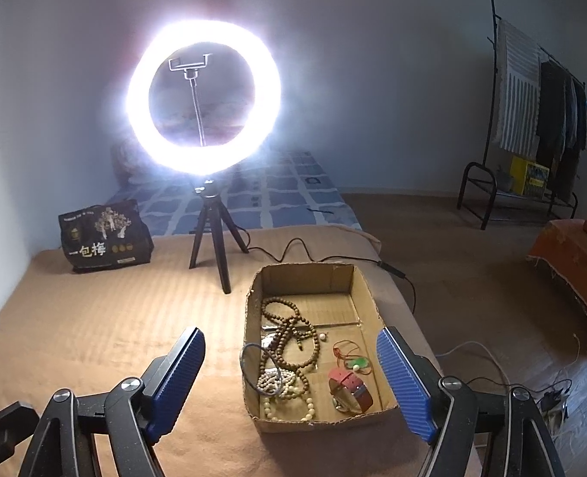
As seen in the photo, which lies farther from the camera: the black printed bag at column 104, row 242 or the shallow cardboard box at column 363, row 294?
black printed bag

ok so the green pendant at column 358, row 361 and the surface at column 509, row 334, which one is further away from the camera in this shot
surface at column 509, row 334

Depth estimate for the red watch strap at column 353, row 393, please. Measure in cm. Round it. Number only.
24

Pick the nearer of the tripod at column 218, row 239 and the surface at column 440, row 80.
tripod at column 218, row 239

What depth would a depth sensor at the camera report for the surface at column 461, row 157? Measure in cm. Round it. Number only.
169

